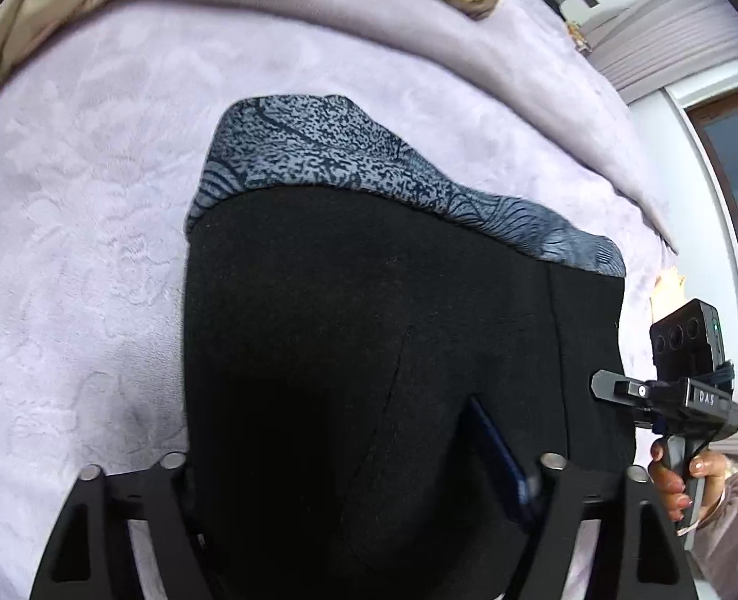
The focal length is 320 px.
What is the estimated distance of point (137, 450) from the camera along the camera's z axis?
93mm

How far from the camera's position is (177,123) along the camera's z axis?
0.121 m

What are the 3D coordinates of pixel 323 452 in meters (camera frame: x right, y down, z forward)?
(-0.013, 0.043, 0.082)

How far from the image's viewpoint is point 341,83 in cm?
16.8

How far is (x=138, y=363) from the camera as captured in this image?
0.102m

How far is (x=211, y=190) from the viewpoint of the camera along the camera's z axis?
9.3 cm

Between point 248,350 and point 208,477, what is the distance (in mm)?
37

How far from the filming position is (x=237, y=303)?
3.31 inches

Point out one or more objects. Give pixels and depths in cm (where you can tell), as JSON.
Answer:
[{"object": "black pants", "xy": [361, 346], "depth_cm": 9.8}, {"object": "bed", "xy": [78, 217]}]

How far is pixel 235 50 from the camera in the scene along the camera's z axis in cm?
13.8

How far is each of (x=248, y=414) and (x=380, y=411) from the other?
0.040 m

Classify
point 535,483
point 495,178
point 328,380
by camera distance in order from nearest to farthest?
1. point 535,483
2. point 328,380
3. point 495,178

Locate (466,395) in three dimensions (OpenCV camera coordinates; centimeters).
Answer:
(3.8, 3.7, 11.5)

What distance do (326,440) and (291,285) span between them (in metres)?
0.046

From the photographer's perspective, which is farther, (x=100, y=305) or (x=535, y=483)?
(x=100, y=305)

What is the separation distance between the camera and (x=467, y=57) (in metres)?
0.187

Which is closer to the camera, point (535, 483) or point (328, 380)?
point (535, 483)

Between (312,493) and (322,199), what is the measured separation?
9.4 centimetres
